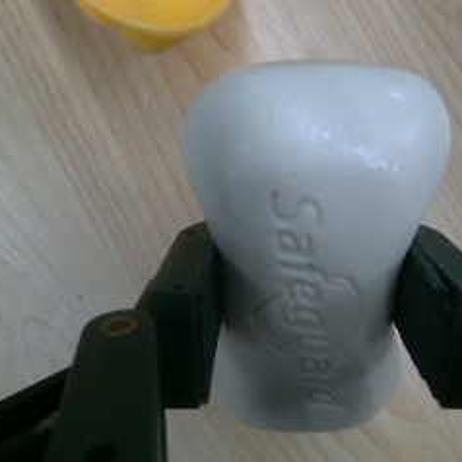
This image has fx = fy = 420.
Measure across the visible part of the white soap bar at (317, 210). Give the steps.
Actual size ≈ 7.8 cm
Edges: (317, 63), (317, 429)
Size in pixels = 429 - 63 = 366 px
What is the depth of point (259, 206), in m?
0.076
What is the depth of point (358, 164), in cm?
7.2
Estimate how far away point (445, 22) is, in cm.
18.0
